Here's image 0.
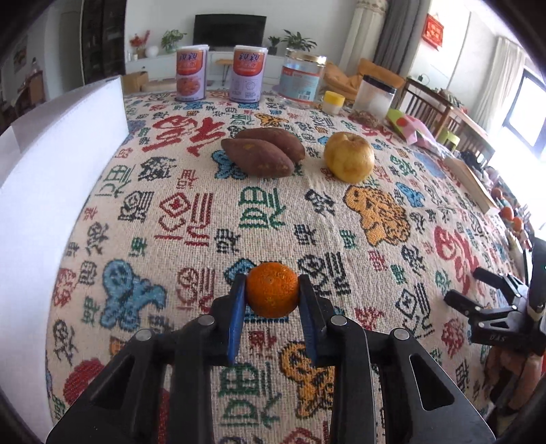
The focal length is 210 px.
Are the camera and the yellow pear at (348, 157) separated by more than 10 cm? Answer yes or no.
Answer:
yes
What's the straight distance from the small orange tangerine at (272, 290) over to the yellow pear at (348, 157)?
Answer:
17.8 cm
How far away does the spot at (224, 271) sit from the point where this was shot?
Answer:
15.3 cm
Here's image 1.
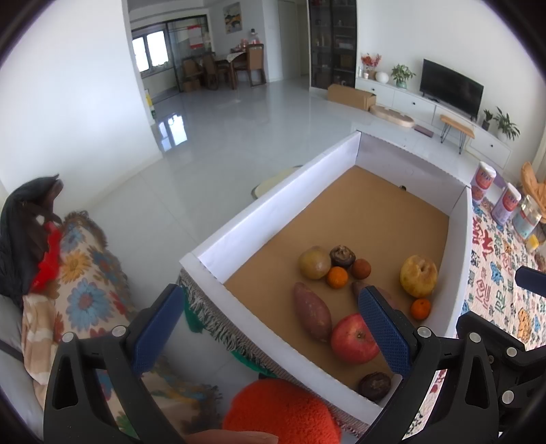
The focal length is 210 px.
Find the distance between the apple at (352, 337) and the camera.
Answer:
20.0 cm
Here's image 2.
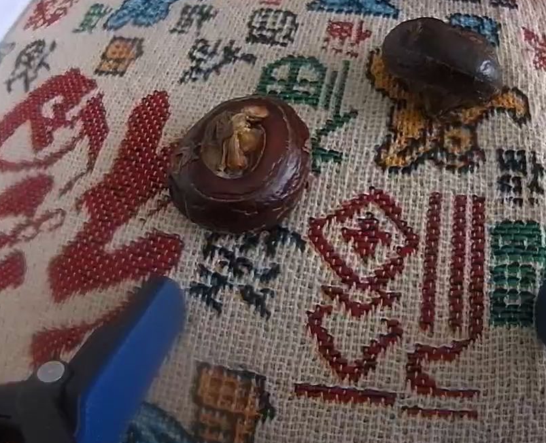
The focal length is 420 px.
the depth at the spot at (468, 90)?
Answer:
10.9 cm
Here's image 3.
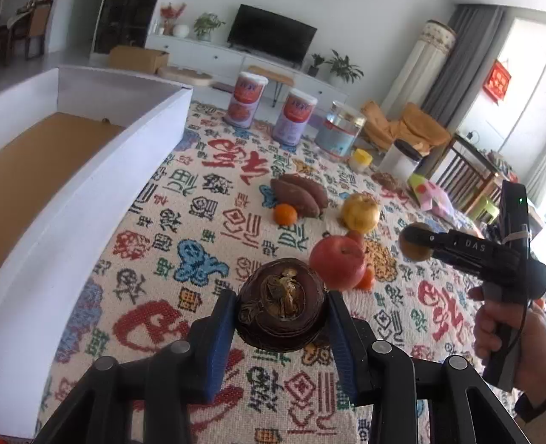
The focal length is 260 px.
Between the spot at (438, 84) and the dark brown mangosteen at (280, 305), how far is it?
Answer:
307.2 cm
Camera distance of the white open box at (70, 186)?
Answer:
14.9 cm
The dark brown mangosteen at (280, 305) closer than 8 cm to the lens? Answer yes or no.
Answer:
no
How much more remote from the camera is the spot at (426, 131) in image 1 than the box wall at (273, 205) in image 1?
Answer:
156.6 cm
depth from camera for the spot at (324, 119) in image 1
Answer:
204.7 cm
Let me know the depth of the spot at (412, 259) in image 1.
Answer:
26.5 cm
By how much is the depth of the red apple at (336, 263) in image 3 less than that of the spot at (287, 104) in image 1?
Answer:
215.9 cm
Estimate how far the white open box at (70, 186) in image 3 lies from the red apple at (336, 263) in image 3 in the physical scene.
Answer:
25.9 cm
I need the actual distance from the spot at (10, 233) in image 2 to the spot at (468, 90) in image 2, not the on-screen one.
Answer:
17.0 cm
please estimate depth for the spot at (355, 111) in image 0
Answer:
41.2 cm
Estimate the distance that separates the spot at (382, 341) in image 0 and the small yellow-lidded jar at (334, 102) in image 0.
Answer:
45.3 cm
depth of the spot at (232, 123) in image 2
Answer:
11.1 cm
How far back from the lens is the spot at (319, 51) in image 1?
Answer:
231.9 cm
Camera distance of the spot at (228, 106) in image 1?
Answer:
255.6 cm
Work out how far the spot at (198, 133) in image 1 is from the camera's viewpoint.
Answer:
198.8 cm
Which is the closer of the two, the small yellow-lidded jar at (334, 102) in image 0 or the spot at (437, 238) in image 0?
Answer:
the spot at (437, 238) in image 0
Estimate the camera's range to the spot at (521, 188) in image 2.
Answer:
11.3 cm
